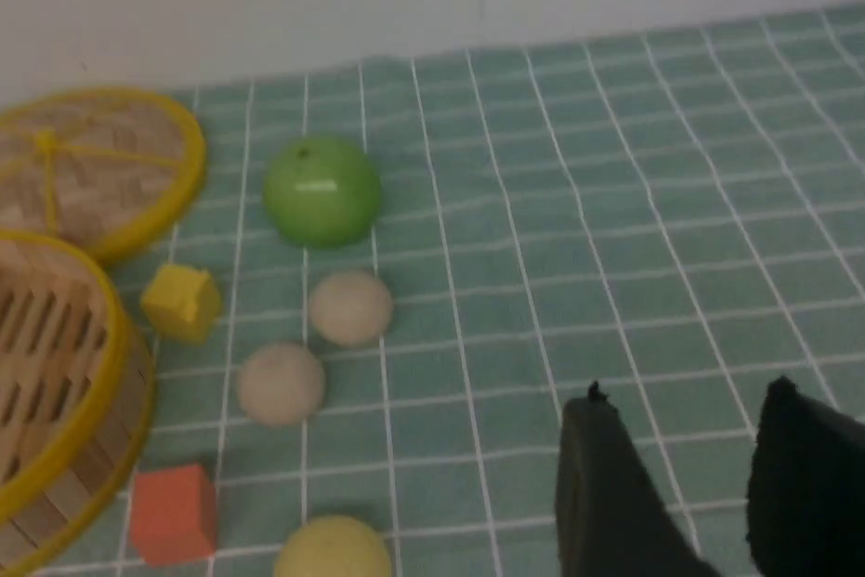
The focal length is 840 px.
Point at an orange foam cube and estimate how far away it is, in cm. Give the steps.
Pixel: (171, 508)
Edge pixels: (129, 516), (216, 514)
Size in pixels = sqrt((216 - 129)^2 + (516 - 514)^2) = 87 px
True size: about 4.3 cm
Depth = focal length * true size / size in pixels = 840 * 4.3 / 87 = 41.5 cm
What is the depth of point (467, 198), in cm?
59.3
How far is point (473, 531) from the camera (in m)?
0.429
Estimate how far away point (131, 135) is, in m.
0.679
